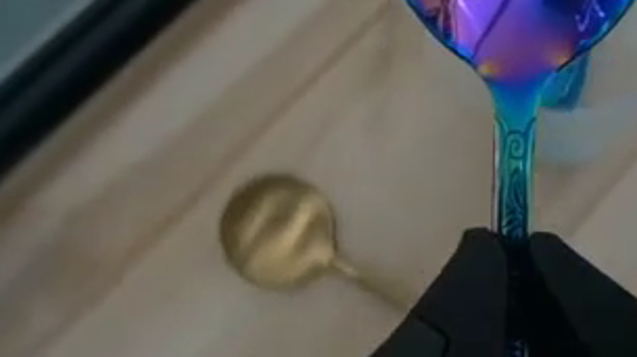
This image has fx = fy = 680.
From the viewpoint of this photo, pixel (498,234) is 101 mm away.
The range from the camera to pixel (134,126) is 283 mm.
The camera's distance to pixel (537,76) comes out to 92 mm.
The camera is separated from pixel (577,42) by 90 mm.
In camera coordinates, pixel (374,249) has a depth of 243 mm.
The estimated depth of pixel (577,11) from the camera is 88 mm.
Pixel (489,67) lies at roughly 94 mm from the camera.
The direct distance between pixel (577,11) and pixel (374,249) works out to 163 mm.
